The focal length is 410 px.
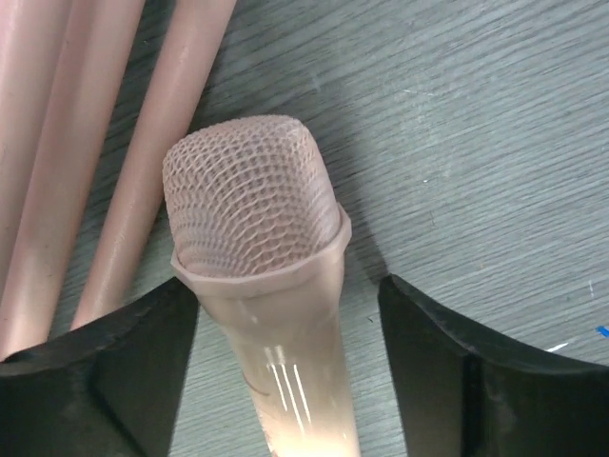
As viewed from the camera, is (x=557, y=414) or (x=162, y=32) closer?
(x=557, y=414)

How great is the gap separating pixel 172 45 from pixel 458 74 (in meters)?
0.084

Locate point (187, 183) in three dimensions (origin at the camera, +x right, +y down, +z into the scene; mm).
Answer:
(-29, -11, 102)

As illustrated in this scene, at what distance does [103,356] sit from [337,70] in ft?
0.325

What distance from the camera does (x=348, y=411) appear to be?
14.2cm

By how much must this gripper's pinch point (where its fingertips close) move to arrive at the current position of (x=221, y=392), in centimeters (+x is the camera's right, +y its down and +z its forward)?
(-2.9, 4.9, 2.2)

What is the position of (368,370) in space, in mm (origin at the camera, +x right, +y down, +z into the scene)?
(26, 59, 169)

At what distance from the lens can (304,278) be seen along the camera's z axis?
102mm

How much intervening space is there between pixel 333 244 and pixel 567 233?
0.098m

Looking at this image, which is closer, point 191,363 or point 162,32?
point 162,32

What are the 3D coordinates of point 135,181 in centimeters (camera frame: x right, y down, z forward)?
(-4.7, -1.3, 11.3)

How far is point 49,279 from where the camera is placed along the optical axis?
0.109 meters

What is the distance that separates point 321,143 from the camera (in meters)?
0.133

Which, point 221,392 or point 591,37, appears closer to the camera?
point 591,37

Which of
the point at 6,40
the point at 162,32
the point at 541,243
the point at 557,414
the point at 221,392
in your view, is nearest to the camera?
the point at 557,414

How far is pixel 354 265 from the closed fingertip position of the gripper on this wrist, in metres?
0.025

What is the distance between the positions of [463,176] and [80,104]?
0.115m

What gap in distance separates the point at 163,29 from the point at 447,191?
10.3 cm

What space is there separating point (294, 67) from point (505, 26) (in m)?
0.063

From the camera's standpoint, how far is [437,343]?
0.091 meters

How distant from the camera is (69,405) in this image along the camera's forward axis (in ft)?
0.212

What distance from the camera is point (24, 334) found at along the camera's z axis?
0.111m

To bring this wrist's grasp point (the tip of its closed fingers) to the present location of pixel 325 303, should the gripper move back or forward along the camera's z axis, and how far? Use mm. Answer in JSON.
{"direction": "back", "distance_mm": 37}

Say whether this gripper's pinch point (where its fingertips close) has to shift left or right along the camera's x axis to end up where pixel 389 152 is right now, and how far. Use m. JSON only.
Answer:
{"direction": "right", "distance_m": 0.034}

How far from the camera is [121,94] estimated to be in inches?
4.89

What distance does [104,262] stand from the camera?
122 millimetres

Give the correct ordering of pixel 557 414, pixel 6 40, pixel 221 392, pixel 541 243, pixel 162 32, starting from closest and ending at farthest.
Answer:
pixel 557 414 → pixel 6 40 → pixel 162 32 → pixel 541 243 → pixel 221 392
